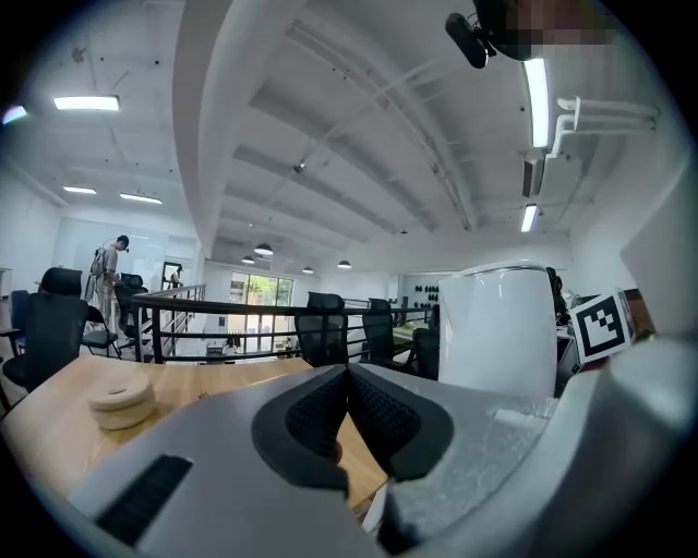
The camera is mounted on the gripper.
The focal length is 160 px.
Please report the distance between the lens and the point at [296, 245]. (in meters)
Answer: roughly 6.44 m
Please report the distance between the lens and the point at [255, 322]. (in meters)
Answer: roughly 6.33 m
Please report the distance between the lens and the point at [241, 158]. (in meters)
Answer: roughly 2.50 m
